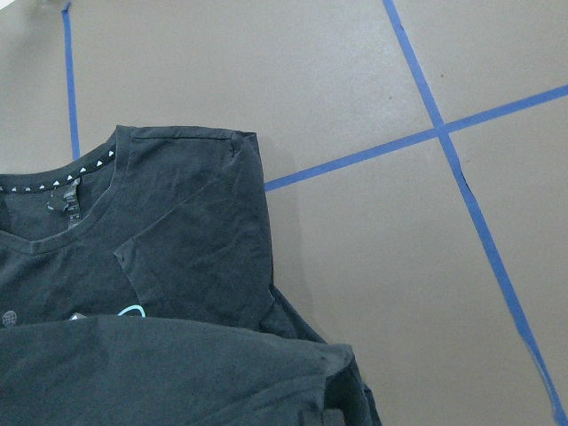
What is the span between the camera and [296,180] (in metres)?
0.42

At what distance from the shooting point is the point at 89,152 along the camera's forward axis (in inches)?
19.20

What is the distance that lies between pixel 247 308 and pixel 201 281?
55mm

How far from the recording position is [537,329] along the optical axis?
33.1 cm

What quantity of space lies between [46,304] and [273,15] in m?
0.41

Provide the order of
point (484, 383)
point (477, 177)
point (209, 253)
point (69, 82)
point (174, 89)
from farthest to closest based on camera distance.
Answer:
point (69, 82) → point (174, 89) → point (209, 253) → point (477, 177) → point (484, 383)

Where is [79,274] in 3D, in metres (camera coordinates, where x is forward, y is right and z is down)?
(0.436, -0.219, 0.067)

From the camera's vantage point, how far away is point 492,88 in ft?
1.31

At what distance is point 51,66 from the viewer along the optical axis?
0.54 metres

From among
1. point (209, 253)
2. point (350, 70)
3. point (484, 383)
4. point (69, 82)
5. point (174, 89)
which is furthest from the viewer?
point (69, 82)

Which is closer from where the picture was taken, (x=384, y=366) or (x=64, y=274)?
(x=384, y=366)

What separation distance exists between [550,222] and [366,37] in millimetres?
261

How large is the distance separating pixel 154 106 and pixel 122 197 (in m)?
0.12

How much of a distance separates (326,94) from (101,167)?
0.27m

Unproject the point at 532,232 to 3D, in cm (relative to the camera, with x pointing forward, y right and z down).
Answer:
(35.3, 21.3, 1.8)

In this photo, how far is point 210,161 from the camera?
17.47 inches

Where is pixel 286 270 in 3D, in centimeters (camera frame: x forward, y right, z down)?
(39.2, 0.1, 5.6)

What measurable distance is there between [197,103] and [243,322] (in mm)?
254

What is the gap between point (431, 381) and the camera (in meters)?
0.34

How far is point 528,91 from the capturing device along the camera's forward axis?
1.279 ft

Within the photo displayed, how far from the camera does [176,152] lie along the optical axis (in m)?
0.46

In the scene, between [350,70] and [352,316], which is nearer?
[352,316]

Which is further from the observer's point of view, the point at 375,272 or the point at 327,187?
the point at 327,187
